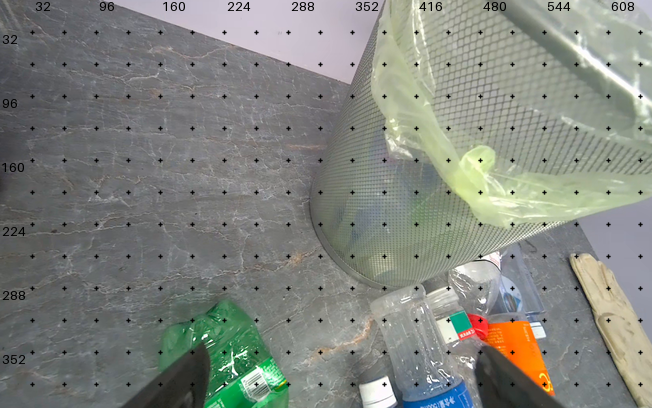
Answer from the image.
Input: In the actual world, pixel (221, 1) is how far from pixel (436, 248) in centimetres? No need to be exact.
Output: Approx. 47 centimetres.
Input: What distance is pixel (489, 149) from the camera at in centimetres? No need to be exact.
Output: Approx. 15 centimetres.
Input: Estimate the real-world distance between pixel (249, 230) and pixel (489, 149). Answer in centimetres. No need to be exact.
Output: Approx. 26 centimetres.
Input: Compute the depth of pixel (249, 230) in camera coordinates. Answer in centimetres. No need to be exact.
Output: Approx. 32 centimetres.
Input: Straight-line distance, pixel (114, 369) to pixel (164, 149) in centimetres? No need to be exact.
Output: Approx. 22 centimetres.
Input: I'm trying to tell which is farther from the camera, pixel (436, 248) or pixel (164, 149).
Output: Pixel (164, 149).
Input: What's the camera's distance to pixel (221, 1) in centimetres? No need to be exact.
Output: Approx. 44 centimetres.
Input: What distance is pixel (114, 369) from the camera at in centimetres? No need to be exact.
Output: Approx. 23 centimetres.
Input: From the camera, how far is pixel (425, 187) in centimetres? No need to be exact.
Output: Approx. 20 centimetres.
